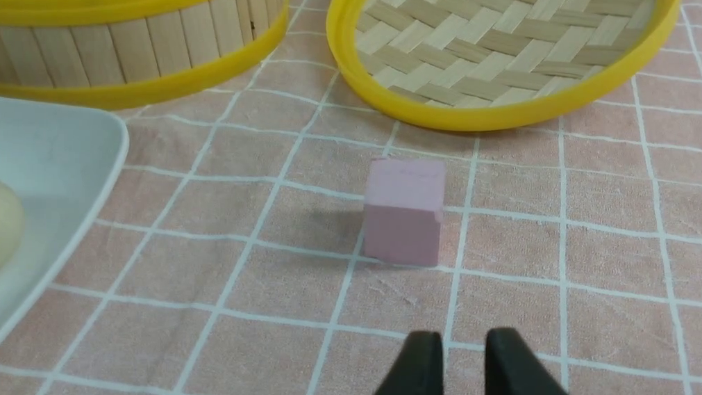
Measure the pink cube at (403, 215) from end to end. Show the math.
Real size: about 4.7 cm
Opposite edges: (400, 264), (407, 159)
Size in pixels = sqrt((407 - 400)^2 + (264 - 159)^2) = 105 px
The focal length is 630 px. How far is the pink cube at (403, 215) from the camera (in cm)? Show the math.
Depth = focal length * real size / size in pixels = 630 * 4.7 / 105 = 28.2 cm
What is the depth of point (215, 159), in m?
0.33
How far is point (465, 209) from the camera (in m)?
0.31
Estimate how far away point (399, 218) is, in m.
0.27
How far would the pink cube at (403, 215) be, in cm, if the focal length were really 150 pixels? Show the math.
Depth = focal length * real size / size in pixels = 150 * 4.7 / 105 = 6.7 cm
